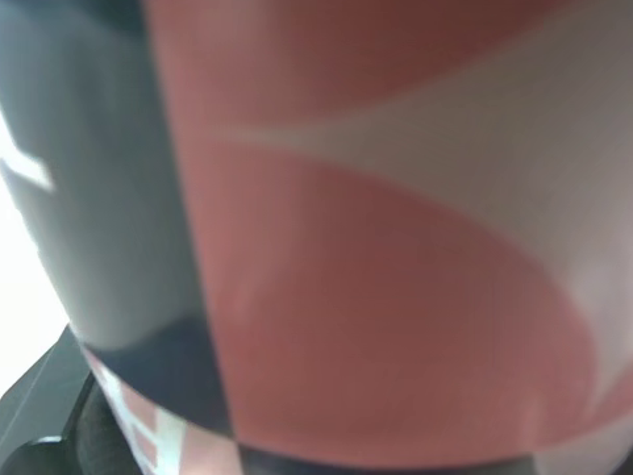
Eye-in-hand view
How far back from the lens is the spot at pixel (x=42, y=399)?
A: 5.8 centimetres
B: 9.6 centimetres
A
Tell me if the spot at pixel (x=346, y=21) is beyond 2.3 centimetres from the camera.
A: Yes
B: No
A
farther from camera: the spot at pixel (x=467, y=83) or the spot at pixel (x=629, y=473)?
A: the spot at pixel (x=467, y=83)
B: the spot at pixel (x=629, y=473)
B
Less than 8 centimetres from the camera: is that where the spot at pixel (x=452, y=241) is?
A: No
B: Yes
B
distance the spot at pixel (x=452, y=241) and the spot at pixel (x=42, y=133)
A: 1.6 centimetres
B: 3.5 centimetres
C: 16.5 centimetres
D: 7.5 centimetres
B
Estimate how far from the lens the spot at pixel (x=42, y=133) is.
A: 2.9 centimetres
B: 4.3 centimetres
B
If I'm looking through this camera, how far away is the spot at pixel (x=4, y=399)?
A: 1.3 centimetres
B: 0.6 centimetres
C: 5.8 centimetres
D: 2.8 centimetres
C
